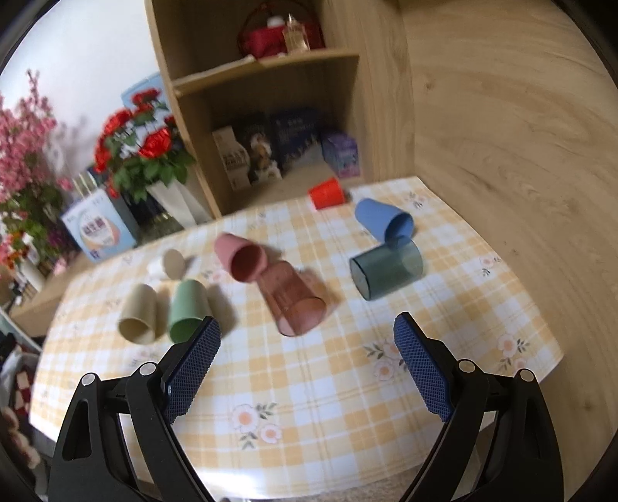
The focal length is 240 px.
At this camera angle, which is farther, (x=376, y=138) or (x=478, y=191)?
(x=376, y=138)

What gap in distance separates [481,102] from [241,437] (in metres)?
0.61

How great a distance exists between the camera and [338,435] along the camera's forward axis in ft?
0.69

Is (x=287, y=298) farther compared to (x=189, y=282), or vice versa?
(x=189, y=282)

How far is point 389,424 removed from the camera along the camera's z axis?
0.20m

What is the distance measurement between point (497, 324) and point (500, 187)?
0.23 meters

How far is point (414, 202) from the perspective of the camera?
50.1 centimetres

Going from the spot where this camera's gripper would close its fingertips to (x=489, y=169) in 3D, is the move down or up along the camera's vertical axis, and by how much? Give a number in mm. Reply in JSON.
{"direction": "up", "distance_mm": 191}

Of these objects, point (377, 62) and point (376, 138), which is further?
point (376, 138)

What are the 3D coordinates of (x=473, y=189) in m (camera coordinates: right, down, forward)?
(0.332, -0.134, 0.374)

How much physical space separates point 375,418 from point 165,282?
0.47 metres

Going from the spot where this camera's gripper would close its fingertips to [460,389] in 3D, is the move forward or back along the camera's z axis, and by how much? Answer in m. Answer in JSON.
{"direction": "back", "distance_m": 0.070}

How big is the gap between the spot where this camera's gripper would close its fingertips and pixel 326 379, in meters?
0.18

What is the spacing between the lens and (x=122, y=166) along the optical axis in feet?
1.26

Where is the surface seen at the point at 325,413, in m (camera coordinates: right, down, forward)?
(0.023, 0.180, 0.231)

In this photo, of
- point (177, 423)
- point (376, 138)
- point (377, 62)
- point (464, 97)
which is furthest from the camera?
point (376, 138)

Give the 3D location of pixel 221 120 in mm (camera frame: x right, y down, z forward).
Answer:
(-295, -478, 704)

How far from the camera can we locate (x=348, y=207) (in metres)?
0.52

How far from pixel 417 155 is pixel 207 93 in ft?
2.27

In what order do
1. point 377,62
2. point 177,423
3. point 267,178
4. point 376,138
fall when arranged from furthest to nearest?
point 267,178 → point 376,138 → point 377,62 → point 177,423

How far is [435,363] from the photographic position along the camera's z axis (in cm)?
7.1

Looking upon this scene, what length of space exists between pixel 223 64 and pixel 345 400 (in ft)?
3.04

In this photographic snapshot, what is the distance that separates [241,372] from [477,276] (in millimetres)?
393

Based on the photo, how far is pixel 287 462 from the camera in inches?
7.55

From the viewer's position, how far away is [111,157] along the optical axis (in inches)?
14.20

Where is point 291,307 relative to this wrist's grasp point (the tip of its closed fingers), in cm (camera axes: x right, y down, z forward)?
(-1.8, 2.5, 15.7)

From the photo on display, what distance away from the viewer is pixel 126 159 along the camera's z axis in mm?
391
